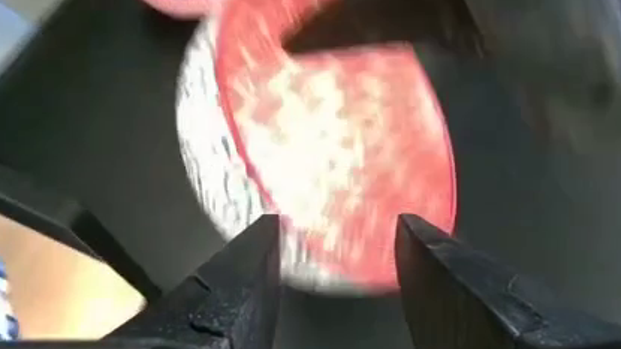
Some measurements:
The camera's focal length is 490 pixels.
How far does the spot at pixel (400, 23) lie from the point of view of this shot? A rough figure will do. 194 mm.
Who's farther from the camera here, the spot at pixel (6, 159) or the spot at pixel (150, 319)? The spot at pixel (6, 159).
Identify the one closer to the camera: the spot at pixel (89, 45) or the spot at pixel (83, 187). The spot at pixel (83, 187).
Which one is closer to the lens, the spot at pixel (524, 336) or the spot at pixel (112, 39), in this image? The spot at pixel (524, 336).
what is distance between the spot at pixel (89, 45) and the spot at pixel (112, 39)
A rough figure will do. 21 mm.
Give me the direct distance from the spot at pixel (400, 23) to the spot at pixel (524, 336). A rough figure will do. 156 mm.
